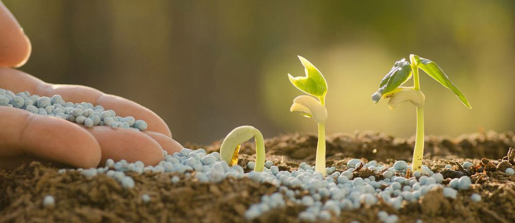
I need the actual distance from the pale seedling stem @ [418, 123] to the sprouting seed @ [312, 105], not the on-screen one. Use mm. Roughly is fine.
49mm.
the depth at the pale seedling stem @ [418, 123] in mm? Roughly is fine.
279mm.
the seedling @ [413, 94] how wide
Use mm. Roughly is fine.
38mm.
